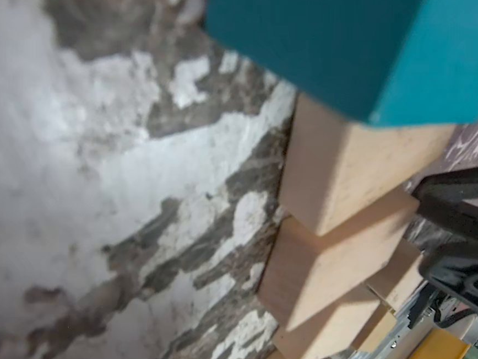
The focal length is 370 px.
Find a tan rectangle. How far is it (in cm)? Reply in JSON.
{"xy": [316, 267], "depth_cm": 9.6}
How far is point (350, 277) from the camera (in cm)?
12.1
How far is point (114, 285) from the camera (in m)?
0.07
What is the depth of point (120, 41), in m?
0.05
